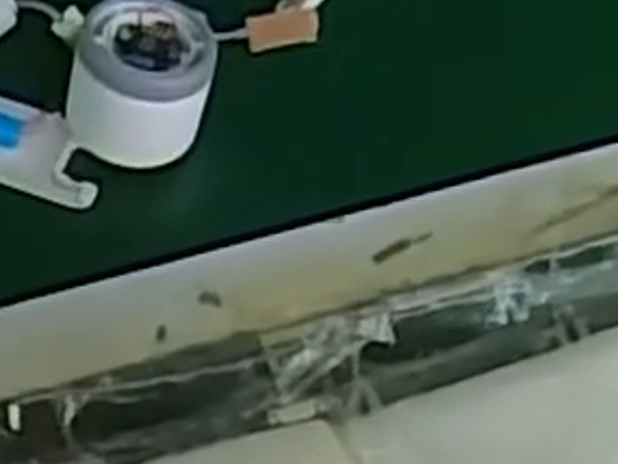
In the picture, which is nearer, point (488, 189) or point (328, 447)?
point (328, 447)

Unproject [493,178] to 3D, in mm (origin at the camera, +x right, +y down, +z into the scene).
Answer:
(79, -23, 635)

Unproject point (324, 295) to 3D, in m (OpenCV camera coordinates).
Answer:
(0.006, 0.027, 0.608)

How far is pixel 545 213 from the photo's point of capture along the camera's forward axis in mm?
630

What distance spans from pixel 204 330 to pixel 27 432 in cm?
8.6

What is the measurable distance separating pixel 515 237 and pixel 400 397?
92 mm

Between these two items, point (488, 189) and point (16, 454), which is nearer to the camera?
point (16, 454)

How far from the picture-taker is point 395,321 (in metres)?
0.61

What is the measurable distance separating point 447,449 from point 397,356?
46 millimetres

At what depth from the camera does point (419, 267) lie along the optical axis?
0.62 meters

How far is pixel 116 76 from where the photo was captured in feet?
1.96

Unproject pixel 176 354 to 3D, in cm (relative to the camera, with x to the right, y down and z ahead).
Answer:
(-5.5, 5.1, 59.6)

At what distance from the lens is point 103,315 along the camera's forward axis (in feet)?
1.97

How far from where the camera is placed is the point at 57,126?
629 mm

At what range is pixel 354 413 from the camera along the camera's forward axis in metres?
0.58

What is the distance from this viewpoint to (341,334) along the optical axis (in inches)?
23.72

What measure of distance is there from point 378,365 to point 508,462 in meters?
0.07

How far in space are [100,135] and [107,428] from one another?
12.9cm

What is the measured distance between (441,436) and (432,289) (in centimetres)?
6.8

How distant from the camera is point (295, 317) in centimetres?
60.5
